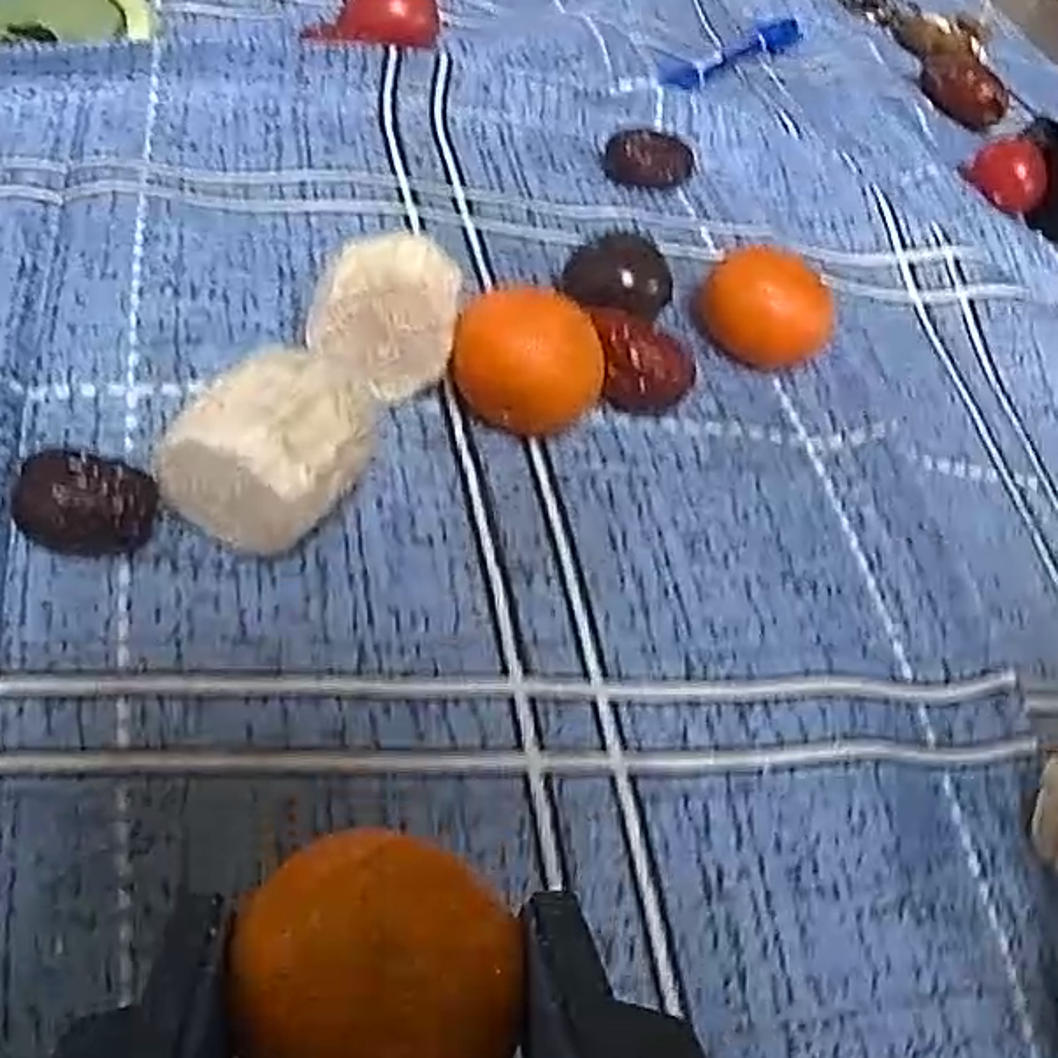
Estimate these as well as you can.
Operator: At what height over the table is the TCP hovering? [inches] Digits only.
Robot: 1.3
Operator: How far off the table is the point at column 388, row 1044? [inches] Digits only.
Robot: 2.2
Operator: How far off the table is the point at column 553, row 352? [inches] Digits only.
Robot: 0.9
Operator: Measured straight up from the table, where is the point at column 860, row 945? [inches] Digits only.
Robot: 0.0
